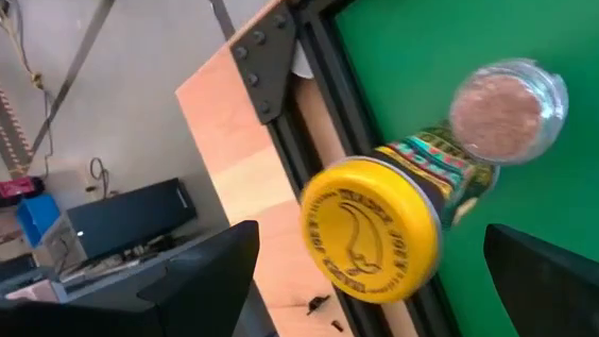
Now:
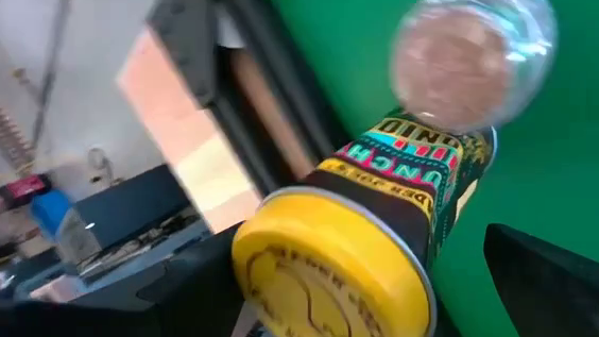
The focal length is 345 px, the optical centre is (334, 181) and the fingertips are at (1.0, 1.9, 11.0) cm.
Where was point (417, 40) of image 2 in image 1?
[475, 94]
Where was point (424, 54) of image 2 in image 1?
[478, 103]
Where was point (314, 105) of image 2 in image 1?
[366, 130]
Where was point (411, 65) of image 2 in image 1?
[467, 109]
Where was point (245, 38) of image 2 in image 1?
[315, 72]
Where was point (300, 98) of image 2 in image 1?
[355, 123]
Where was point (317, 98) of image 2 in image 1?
[368, 125]
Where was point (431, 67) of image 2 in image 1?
[483, 114]
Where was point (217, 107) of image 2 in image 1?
[276, 125]
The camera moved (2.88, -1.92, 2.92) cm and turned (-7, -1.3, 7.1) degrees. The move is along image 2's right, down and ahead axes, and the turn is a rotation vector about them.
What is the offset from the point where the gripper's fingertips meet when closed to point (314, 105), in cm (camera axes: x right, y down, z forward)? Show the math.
Same point in image 1: (366, 130)
Lens distortion: small
Without the rotation = (366, 130) rotated by (7, 1.3, -7.1) degrees = (365, 82)
Shift in x = 365 − 314 = 51 px
Pixels from centre = 365 − 334 = 31 px
Depth = (focal length × move right − pixels from centre × move ahead) ÷ shift = (345 × 2.88 − 31 × 2.92) ÷ 51 = (993.6 − 90.52) ÷ 51 = 903.08 ÷ 51 = 17.7 cm
Right of the camera = (x − centre x) × depth ÷ focal length = (314 − 334) × 17.7 ÷ 345 = -1.0 cm
Down from the camera = (y − centre y) × depth ÷ focal length = (105 − 181) × 17.7 ÷ 345 = -3.9 cm
From the fingertips = (right, down, depth) − fingertips = (-1.0, -3.9, 17.7) − (1.0, 1.9, 11.0) = (-2.0, -5.8, 6.7) cm
If I closed now, would that point be between the fingertips? no
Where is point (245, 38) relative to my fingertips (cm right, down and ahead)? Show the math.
Same point in image 1: (315, 72)
Lens distortion: small
Without the rotation = (315, 72) rotated by (7, 1.3, -7.1) degrees = (305, 27)
Shift in x = 305 − 245 = 60 px
Pixels from centre = 305 − 334 = -29 px
Depth = (focal length × move right − pixels from centre × move ahead) ÷ shift = (345 × 2.88 − (-29) × 2.92) ÷ 60 = (993.6 − (-84.68)) ÷ 60 = 1078.28 ÷ 60 = 18.0 cm
Right of the camera = (x − centre x) × depth ÷ focal length = (245 − 334) × 18.0 ÷ 345 = -4.6 cm
Down from the camera = (y − centre y) × depth ÷ focal length = (38 − 181) × 18.0 ÷ 345 = -7.5 cm
From the fingertips = (right, down, depth) − fingertips = (-4.6, -7.5, 18.0) − (1.0, 1.9, 11.0) = (-5.6, -9.4, 7.0) cm
If I closed now, would that point be between the fingertips? no
